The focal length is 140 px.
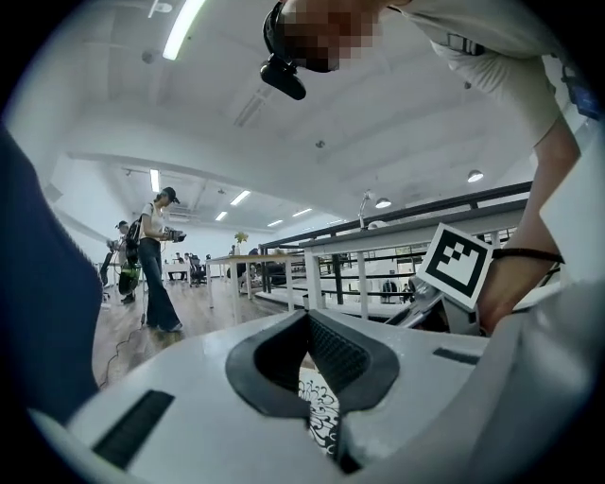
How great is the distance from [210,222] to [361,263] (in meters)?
6.633

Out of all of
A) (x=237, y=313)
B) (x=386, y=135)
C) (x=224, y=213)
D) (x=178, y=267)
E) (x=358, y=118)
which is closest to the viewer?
(x=237, y=313)

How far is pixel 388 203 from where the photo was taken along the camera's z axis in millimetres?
4280

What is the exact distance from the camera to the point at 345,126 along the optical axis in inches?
112.05

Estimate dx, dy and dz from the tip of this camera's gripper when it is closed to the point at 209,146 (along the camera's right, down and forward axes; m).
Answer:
(-1.653, -1.689, 1.821)

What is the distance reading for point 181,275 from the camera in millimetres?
5061

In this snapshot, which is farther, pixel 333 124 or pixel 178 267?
pixel 178 267

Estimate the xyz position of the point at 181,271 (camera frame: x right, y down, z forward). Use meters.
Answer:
(-4.542, 1.125, 4.280)

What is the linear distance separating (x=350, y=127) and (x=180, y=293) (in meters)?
5.875

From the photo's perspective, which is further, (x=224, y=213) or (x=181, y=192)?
(x=224, y=213)

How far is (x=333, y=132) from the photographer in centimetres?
305.3

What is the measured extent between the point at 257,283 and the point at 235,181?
2669 millimetres

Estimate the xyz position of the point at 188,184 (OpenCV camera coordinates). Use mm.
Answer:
(-4050, -1983, 3988)

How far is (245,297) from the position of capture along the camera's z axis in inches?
102.12

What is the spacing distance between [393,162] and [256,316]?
18.820 ft

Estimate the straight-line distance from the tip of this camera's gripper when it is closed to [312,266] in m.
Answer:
0.607

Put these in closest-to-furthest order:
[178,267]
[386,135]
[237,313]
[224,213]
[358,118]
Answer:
1. [237,313]
2. [358,118]
3. [386,135]
4. [178,267]
5. [224,213]

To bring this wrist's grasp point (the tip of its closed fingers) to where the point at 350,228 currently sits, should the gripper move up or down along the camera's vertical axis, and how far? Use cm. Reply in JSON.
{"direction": "up", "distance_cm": 19.7}

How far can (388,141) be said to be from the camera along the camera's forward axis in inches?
127.10

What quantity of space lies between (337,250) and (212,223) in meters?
6.886

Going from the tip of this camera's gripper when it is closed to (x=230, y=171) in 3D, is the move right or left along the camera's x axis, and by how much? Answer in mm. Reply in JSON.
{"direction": "left", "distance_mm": 1342}

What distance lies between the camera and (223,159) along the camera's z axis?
2.142m

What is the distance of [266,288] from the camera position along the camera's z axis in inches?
101.09

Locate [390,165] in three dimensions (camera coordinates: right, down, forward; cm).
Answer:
(306.0, -269.2, 428.3)

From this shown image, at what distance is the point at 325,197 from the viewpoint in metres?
4.447

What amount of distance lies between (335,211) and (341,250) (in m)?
4.466

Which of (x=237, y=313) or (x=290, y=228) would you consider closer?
(x=237, y=313)
